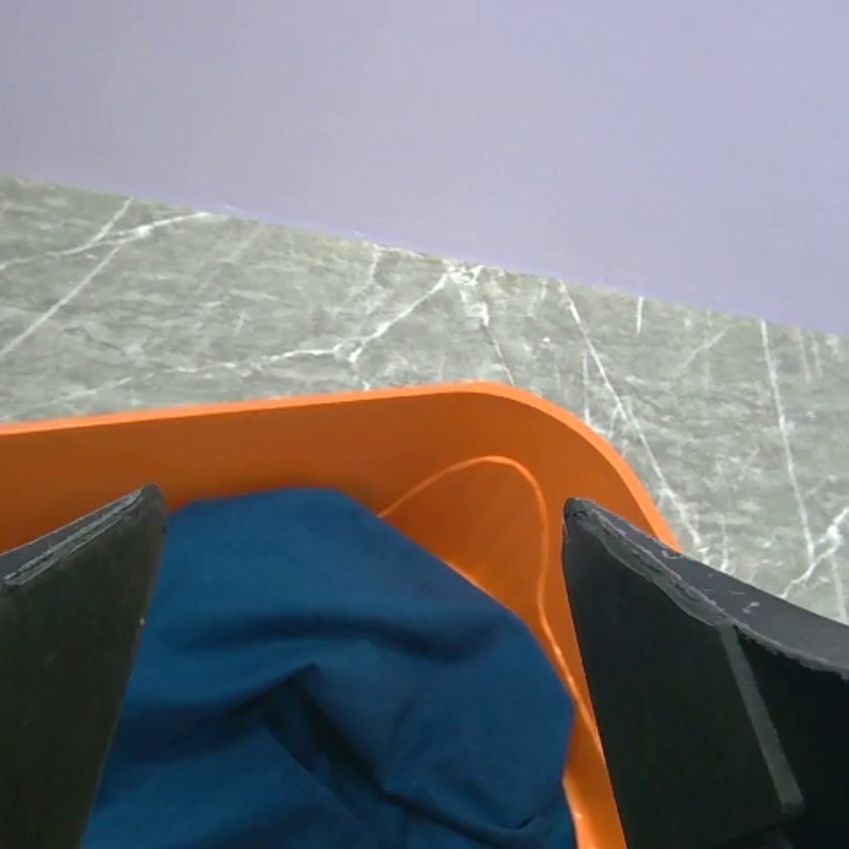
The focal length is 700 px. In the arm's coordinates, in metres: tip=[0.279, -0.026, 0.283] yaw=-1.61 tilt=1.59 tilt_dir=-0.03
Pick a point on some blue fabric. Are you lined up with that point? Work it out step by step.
Blue fabric: at (329, 690)
Spot straight below the gripper: (261, 755)
Error right in the image ≈ 0.025 m
Error up in the image ≈ 0.026 m
Image right, in the arm's axes = (cos(yaw), sin(yaw)) = (cos(-1.61), sin(-1.61)) = (-0.039, -0.999)
Image up, in the arm's axes = (-sin(yaw), cos(yaw)) = (0.999, -0.039)
Move = error right * image right + error up * image up = 0.025 * (-0.039, -0.999) + 0.026 * (0.999, -0.039) = (0.025, -0.026) m
New position = tip + move = (0.279, -0.026) + (0.025, -0.026) = (0.304, -0.052) m
Length of the move = sqrt(0.025^2 + (-0.026)^2) = 0.036 m
Lined up (within 0.02 m)? 0.036 >= 0.02, so no
